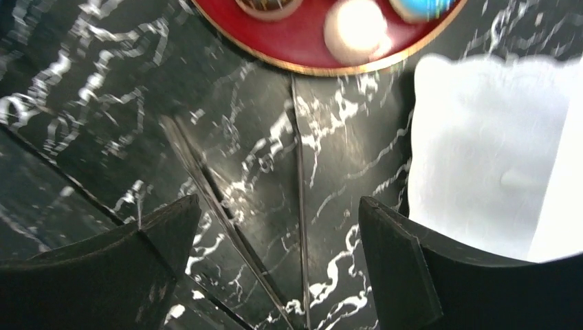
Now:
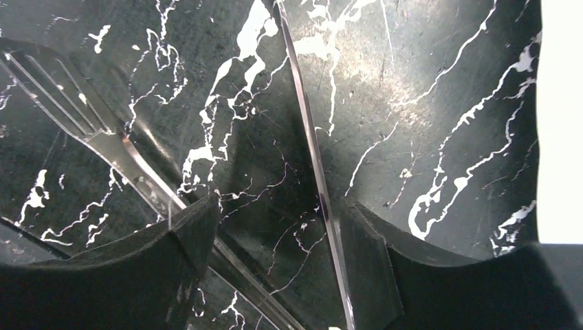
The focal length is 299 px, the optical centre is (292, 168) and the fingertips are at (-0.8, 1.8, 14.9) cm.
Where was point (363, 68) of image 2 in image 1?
[332, 155]
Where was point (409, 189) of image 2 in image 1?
[348, 221]
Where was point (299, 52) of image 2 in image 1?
[301, 142]
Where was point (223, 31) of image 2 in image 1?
[264, 124]
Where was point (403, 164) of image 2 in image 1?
[346, 207]
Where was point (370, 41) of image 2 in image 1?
[337, 143]
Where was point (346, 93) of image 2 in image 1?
[321, 166]
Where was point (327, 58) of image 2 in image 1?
[315, 147]
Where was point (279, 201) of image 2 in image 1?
[276, 218]
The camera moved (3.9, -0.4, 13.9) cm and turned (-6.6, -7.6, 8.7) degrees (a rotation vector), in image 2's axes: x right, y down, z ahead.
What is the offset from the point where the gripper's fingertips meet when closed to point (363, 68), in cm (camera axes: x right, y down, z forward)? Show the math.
Match in image 1: (332, 155)
Lens distortion: small
Corrected for the turn = (332, 155) rotated by (6.6, 7.6, -8.7) degrees = (369, 110)
Parallax in y = 110 − 68 = 42 px
Pixels from centre = 110 − 168 = -58 px
Depth = (focal length × move down − pixels from centre × move ahead) ÷ parallax = (299 × (-0.4) − (-58) × 13.9) ÷ 42 = (-119.6 − (-806.2)) ÷ 42 = 686.6 ÷ 42 = 16.3 cm
Right of the camera = (x − centre x) × depth ÷ focal length = (363 − 292) × 16.3 ÷ 299 = 3.9 cm
Down from the camera = (y − centre y) × depth ÷ focal length = (68 − 168) × 16.3 ÷ 299 = -5.5 cm
Offset = (right, down, depth) − fingertips = (3.9, -5.5, 16.3) − (-0.8, 1.8, 14.9) = (4.7, -7.3, 1.4) cm
Is that point where the fingertips would close? no
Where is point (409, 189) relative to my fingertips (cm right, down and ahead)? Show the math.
Match in image 1: (348, 221)
Lens distortion: small, but the point shifts too little to triangulate reliably
Depth ≈ 17.1 cm
Right of the camera = (x − centre x) × depth ÷ focal length = (409 − 292) × 17.1 ÷ 299 = 6.7 cm
Down from the camera = (y − centre y) × depth ÷ focal length = (189 − 168) × 17.1 ÷ 299 = 1.2 cm
Offset = (right, down, depth) − fingertips = (6.7, 1.2, 17.1) − (-0.8, 1.8, 14.9) = (7.5, -0.6, 2.2) cm
Is that point where the fingertips would close? no
